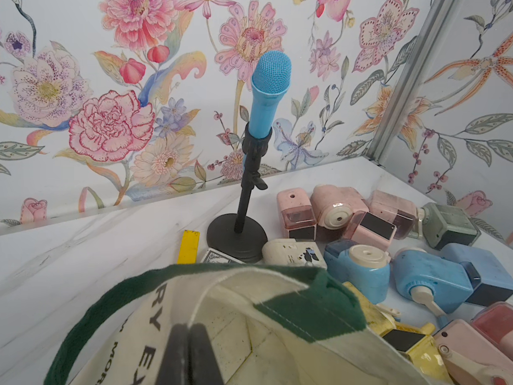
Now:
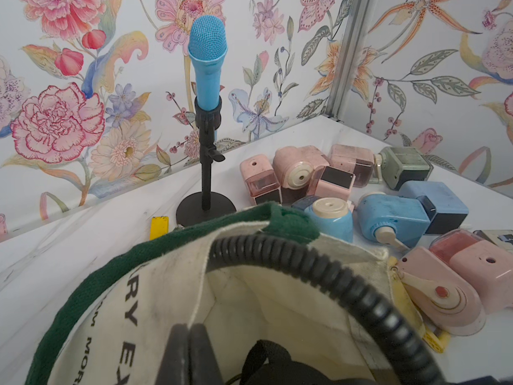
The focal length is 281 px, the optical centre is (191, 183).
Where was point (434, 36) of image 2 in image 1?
[497, 97]
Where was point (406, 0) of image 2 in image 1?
[470, 56]
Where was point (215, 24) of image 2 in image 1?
[283, 61]
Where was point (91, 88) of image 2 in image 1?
[146, 98]
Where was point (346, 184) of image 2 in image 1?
[386, 235]
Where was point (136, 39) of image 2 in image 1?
[196, 59]
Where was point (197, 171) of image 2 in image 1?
[233, 193]
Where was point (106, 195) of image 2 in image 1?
[140, 200]
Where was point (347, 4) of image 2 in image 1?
[406, 51]
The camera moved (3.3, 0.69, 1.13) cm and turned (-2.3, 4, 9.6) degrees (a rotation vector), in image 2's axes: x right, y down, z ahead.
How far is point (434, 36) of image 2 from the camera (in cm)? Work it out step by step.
In image 1: (497, 97)
Lens distortion: small, but non-square pixels can throw off triangulation
Depth by eye ~ 61.0 cm
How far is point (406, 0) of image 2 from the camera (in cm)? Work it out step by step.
In image 1: (470, 56)
Lens distortion: small, but non-square pixels can throw off triangulation
Depth by eye ~ 63.3 cm
